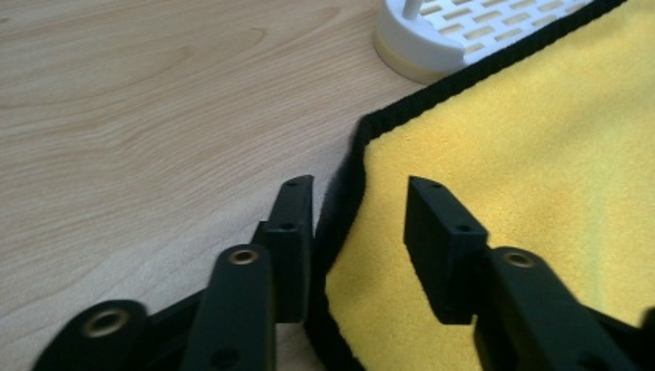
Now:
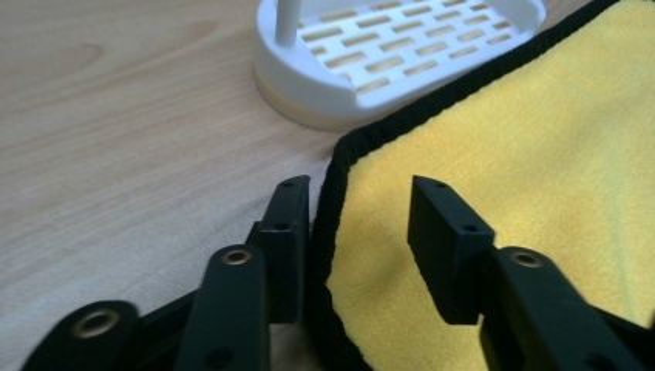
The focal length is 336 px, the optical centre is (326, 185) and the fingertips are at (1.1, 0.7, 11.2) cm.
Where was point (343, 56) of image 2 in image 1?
[445, 27]
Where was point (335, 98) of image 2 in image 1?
[449, 57]
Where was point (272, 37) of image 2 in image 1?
[400, 13]
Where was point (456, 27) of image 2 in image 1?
out of view
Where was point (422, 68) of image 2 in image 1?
[508, 36]
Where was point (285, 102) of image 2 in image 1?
[403, 64]
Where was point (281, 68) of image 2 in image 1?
[408, 36]
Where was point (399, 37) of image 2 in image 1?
[488, 11]
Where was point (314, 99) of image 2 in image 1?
[431, 59]
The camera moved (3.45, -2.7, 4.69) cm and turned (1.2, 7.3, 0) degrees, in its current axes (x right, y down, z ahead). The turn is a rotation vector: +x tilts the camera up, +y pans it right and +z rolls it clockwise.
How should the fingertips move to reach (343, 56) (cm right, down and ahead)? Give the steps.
In image 1: (445, 27)
Lens distortion: small
Corrected for the turn = (445, 27) rotated by (-1.2, -7.3, 0) degrees = (398, 41)
Parallax in x = 398 - 343 = 55 px
Pixels from centre = 398 - 326 = 72 px
Depth = (focal length * move right - pixels from centre * move ahead) / parallax = (336 * 3.45 - 72 * 4.69) / 55 = (1159.2 - 337.68) / 55 = 821.52 / 55 = 14.9 cm
Right of the camera = (x - centre x) * depth / focal length = (343 - 326) * 14.9 / 336 = 0.8 cm
Down from the camera = (y - centre y) * depth / focal length = (56 - 185) * 14.9 / 336 = -5.7 cm
From the fingertips = (right, down, depth) - fingertips = (0.8, -5.7, 14.9) - (1.1, 0.7, 11.2) = (-0.3, -6.4, 3.7) cm
If I closed now, would that point be between the fingertips? no
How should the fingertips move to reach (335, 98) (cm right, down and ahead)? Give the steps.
In image 1: (449, 57)
Lens distortion: small
Corrected for the turn = (449, 57) rotated by (-1.2, -7.3, 0) degrees = (402, 70)
Parallax in x = 402 - 335 = 67 px
Pixels from centre = 402 - 326 = 76 px
Depth = (focal length * move right - pixels from centre * move ahead) / parallax = (336 * 3.45 - 76 * 4.69) / 67 = (1159.2 - 356.44) / 67 = 802.76 / 67 = 12.0 cm
Right of the camera = (x - centre x) * depth / focal length = (335 - 326) * 12.0 / 336 = 0.3 cm
Down from the camera = (y - centre y) * depth / focal length = (98 - 185) * 12.0 / 336 = -3.1 cm
From the fingertips = (right, down, depth) - fingertips = (0.3, -3.1, 12.0) - (1.1, 0.7, 11.2) = (-0.8, -3.8, 0.8) cm
If I closed now, would that point be between the fingertips? no
